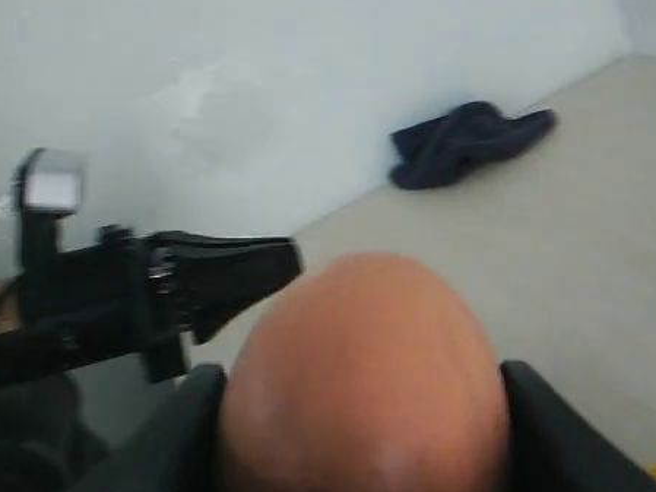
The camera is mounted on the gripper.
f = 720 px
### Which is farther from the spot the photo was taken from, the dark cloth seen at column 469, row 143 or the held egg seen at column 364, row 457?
The dark cloth.

